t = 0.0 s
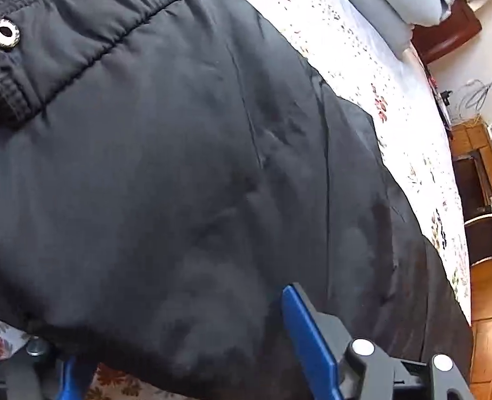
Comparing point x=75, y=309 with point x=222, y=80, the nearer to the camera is point x=75, y=309.
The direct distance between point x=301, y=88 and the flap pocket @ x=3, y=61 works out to 13.5 cm.
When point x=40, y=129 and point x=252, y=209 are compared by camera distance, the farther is point x=252, y=209.
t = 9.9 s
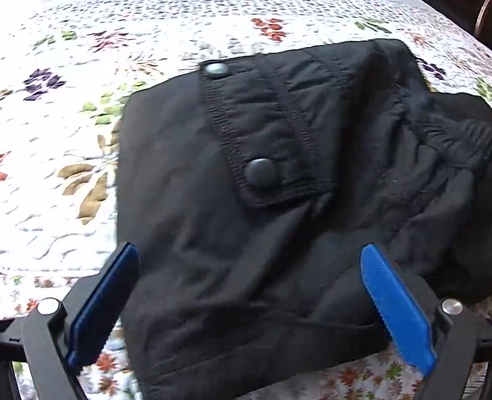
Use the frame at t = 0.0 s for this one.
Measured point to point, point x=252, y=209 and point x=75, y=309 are 7.2 cm apart.
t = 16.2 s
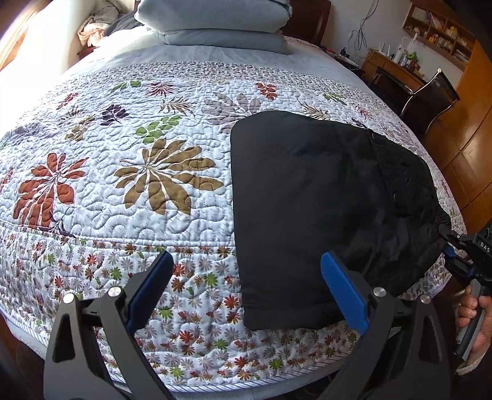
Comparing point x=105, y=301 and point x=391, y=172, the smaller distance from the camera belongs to point x=105, y=301.
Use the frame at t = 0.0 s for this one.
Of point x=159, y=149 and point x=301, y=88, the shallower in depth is point x=159, y=149.
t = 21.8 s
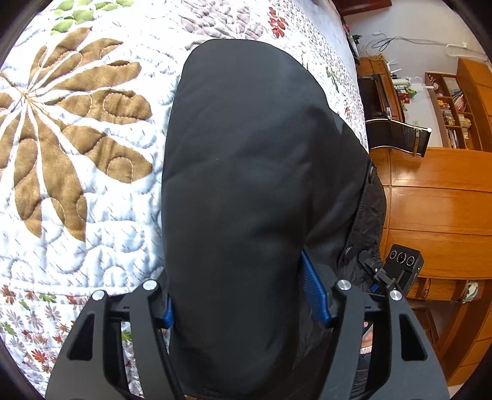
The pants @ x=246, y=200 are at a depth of 9.0 cm.
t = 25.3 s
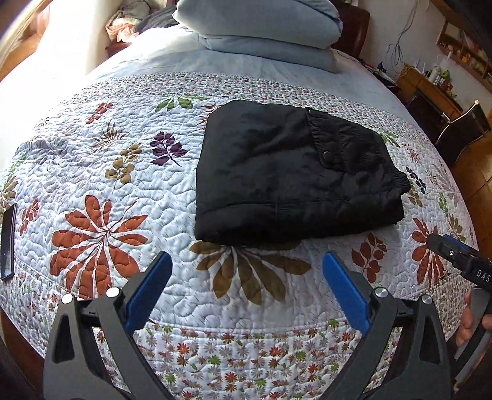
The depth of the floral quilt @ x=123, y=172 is 24.7 cm.
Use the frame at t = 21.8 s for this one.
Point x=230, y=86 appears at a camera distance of 10.1 cm.
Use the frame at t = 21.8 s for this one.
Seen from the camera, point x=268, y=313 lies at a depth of 8.9 cm.
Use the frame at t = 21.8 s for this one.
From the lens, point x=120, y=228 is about 10.7 cm away.
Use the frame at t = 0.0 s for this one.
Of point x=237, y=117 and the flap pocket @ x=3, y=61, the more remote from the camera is point x=237, y=117.
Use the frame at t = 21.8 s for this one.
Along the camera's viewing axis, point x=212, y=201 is 8.8 cm out.
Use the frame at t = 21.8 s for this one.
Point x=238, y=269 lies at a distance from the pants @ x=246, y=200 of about 3.3 cm.
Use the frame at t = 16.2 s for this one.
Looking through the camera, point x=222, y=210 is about 20.7 cm away.
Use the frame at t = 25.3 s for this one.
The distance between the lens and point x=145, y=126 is 31.3 cm.
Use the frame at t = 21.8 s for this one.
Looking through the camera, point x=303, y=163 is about 10.4 cm away.
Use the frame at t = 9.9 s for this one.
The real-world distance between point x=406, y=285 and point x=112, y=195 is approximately 19.4 cm.
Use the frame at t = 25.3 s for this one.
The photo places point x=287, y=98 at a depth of 46.4 cm.
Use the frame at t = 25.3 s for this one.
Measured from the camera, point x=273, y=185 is 18.8 cm away.
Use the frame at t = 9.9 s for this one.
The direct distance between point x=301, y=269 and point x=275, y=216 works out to 3.0 cm.
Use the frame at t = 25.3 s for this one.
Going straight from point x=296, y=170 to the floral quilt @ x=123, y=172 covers 25.3 cm.
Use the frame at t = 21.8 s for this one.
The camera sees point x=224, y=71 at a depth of 10.3 cm.
